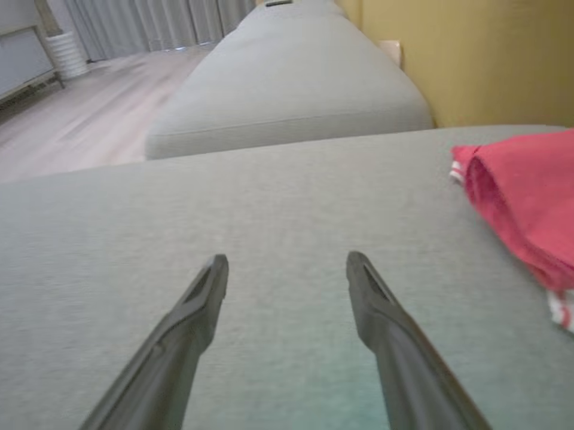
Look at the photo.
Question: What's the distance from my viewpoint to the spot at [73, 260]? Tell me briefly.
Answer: 22.5 cm.

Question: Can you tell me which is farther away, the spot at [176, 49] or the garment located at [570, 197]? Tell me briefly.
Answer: It would be the spot at [176, 49].

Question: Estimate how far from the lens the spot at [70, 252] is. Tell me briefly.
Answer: The depth is 23.2 cm.

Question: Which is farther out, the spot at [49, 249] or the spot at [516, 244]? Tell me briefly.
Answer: the spot at [49, 249]

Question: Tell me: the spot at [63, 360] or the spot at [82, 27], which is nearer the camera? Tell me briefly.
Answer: The spot at [63, 360].

